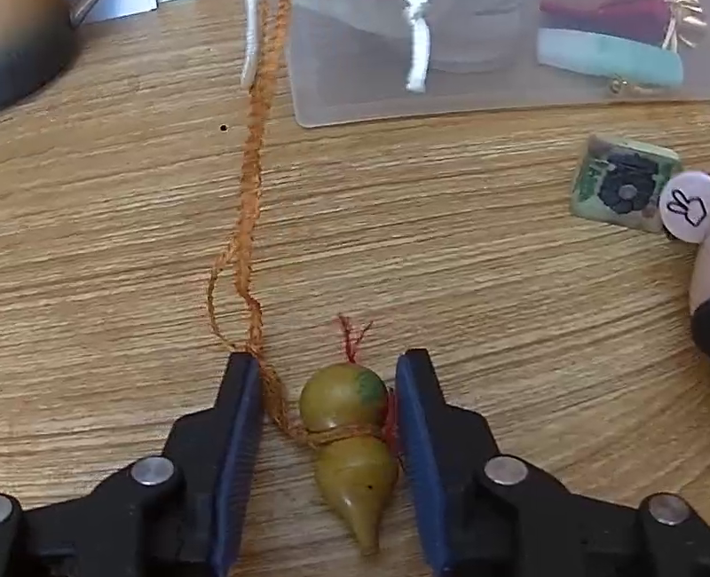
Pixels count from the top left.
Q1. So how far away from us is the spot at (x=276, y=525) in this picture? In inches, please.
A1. roughly 4.4 in

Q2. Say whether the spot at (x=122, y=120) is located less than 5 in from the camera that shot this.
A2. no

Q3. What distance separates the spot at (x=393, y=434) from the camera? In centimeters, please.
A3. roughly 11.9 cm

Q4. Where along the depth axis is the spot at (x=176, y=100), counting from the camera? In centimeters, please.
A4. roughly 20.6 cm

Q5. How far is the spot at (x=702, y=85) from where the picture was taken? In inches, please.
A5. roughly 8.2 in

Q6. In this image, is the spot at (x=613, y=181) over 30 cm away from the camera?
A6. no

